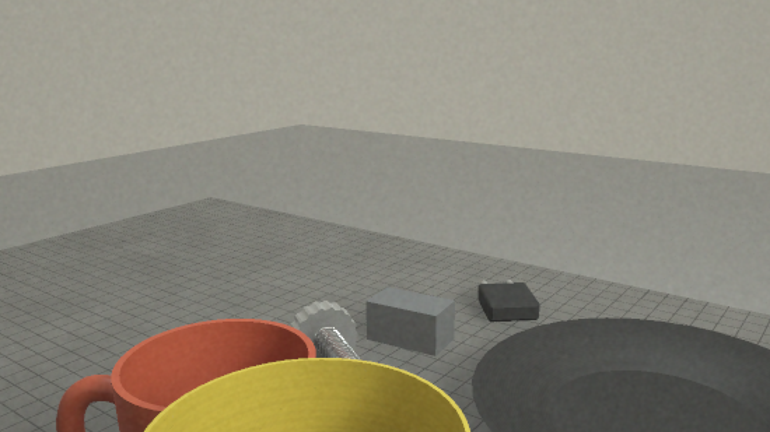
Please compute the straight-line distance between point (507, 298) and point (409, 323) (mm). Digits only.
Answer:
83
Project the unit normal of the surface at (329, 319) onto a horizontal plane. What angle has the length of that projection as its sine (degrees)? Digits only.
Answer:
89
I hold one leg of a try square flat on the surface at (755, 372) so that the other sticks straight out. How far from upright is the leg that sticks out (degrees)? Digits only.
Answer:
21
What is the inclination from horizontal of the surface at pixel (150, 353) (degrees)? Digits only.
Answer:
90
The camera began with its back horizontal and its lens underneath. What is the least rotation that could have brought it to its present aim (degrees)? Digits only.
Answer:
74
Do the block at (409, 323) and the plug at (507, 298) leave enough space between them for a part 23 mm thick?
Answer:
Yes.
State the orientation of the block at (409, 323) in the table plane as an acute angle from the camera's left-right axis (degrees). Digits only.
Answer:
30
